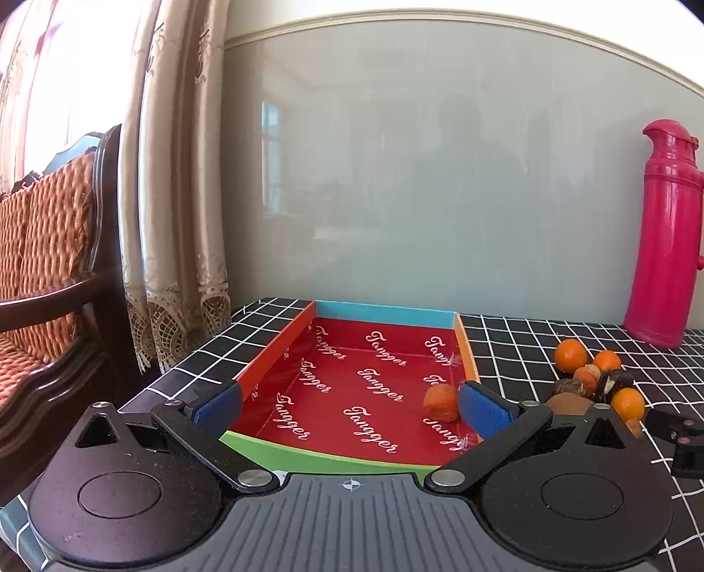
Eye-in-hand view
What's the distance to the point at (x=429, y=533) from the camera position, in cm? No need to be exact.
About 4 centimetres.
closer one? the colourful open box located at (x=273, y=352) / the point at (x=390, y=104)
The colourful open box located at (x=273, y=352).
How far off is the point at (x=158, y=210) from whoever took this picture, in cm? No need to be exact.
About 48 centimetres.
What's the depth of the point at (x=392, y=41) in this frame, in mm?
About 447 millimetres.
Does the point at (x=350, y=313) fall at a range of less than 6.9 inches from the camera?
No.
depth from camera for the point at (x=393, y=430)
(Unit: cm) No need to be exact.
About 25 centimetres.
